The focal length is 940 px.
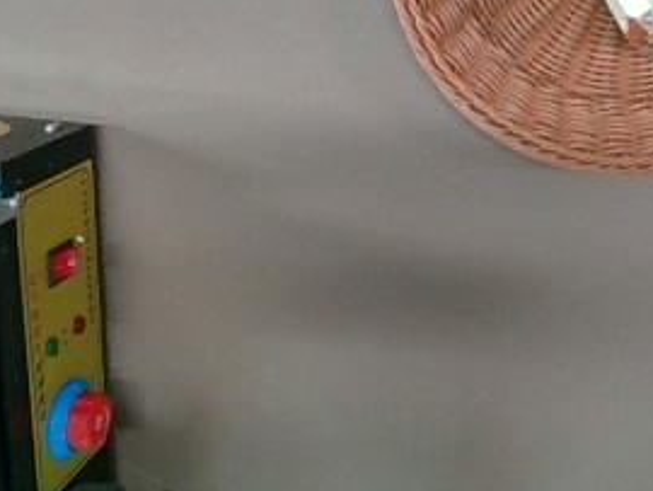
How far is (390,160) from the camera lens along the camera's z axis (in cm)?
65.5

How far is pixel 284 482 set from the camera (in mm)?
765

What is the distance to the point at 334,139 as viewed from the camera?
2.167ft

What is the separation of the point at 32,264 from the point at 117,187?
0.10m

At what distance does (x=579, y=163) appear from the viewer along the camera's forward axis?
1.871 ft

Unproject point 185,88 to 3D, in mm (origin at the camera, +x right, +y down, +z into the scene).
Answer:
(-97, -111, 678)

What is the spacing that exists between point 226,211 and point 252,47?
0.401ft

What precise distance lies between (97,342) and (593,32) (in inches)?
16.74

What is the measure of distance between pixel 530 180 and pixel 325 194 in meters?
0.15

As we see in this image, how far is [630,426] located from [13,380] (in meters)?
0.42

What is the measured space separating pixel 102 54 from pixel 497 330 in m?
0.34

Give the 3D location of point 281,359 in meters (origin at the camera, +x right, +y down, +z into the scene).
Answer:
(-0.031, 0.085, 0.729)

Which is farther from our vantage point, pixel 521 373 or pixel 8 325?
pixel 521 373

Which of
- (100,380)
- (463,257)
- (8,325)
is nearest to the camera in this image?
(8,325)

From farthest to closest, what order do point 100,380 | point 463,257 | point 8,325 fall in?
point 100,380 → point 463,257 → point 8,325

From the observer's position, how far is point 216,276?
720 mm

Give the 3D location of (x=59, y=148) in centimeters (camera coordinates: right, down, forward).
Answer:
(-17.4, -6.5, 65.4)

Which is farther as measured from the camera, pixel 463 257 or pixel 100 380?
pixel 100 380

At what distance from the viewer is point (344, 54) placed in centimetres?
63.9

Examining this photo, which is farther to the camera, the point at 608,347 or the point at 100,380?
the point at 100,380

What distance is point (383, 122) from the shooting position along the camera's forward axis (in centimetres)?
64.7

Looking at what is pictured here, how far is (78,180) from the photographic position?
0.68 m

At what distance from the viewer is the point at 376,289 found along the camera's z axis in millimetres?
690
